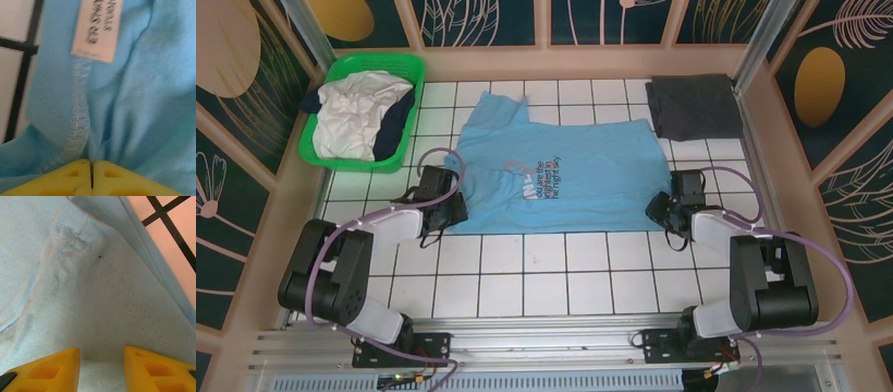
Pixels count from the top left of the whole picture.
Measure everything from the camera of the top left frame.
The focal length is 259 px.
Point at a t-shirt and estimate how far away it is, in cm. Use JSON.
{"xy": [191, 52], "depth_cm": 10.9}
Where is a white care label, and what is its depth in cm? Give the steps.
Position in the image: (103, 7)
Edges: (81, 4), (121, 12)
Apparent span = √((121 − 81)² + (12 − 4)²) = 41 px
Real span ≈ 1.6 cm
Distance = focal length × real span ÷ apparent span = 259 × 1.6 ÷ 41 = 10.1 cm
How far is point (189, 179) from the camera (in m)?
0.106
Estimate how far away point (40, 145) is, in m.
0.097
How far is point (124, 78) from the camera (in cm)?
10.4
